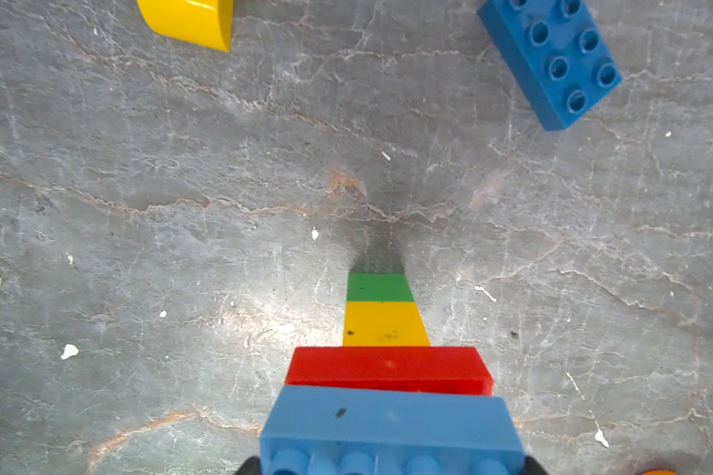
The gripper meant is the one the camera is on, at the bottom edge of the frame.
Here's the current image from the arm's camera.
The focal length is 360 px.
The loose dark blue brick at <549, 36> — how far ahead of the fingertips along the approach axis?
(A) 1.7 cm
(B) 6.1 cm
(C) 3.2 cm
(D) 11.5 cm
D
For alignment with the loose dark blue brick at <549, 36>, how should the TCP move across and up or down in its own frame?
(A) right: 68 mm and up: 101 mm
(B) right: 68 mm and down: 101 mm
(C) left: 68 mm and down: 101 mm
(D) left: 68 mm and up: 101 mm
A
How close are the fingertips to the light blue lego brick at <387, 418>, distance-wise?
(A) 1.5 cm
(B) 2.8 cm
A
